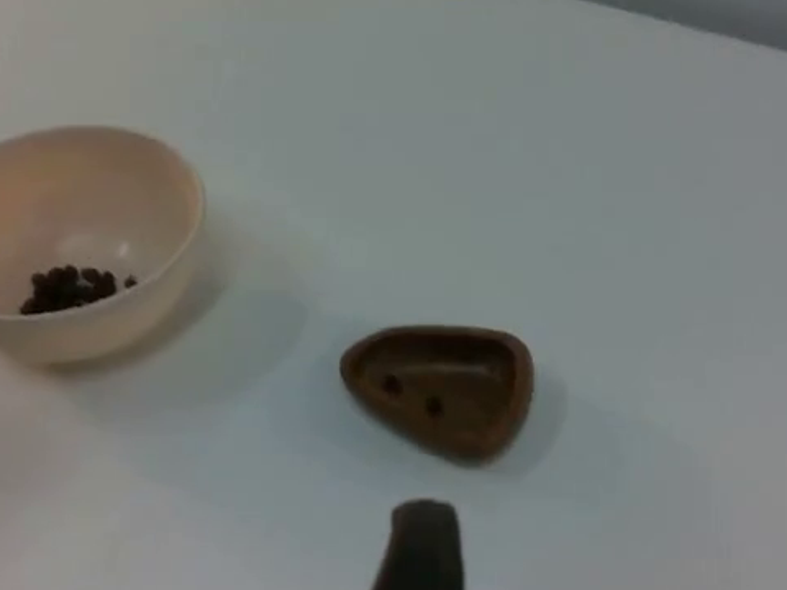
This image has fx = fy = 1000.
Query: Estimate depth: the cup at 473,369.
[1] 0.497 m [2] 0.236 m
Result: 1
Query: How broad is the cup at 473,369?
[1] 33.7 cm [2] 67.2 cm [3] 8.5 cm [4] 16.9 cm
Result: 3
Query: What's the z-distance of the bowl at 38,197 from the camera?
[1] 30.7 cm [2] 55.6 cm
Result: 2
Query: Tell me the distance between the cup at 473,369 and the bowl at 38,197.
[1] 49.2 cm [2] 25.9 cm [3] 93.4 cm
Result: 2
